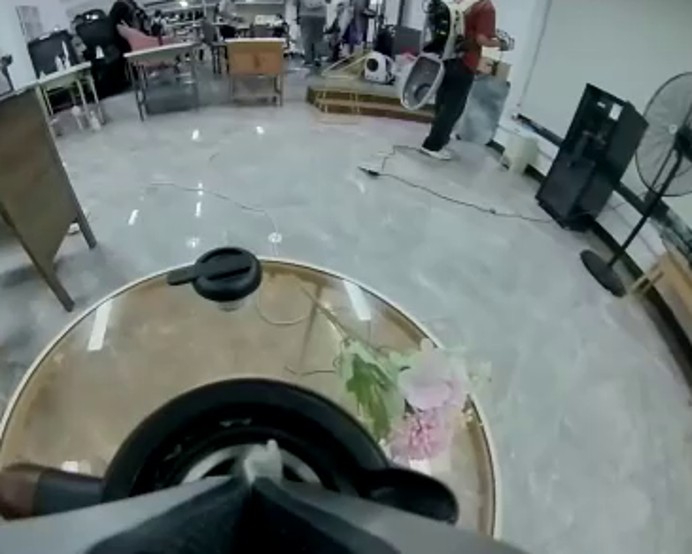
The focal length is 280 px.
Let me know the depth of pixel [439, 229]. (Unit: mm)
1599 mm
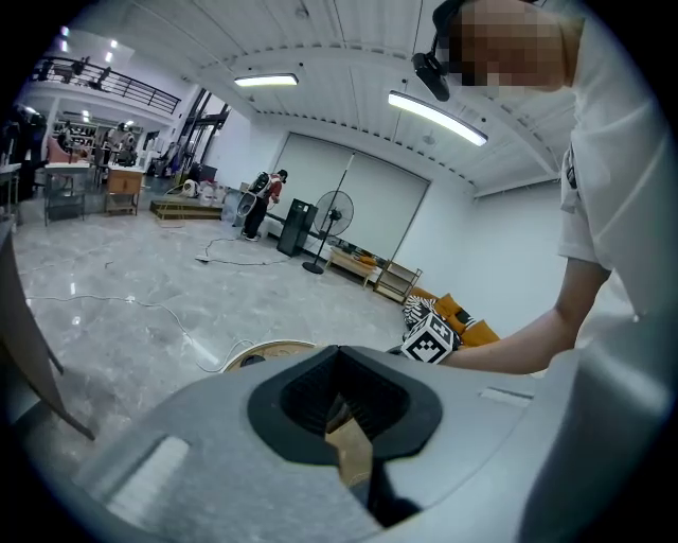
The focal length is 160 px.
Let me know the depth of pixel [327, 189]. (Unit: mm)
3436 mm
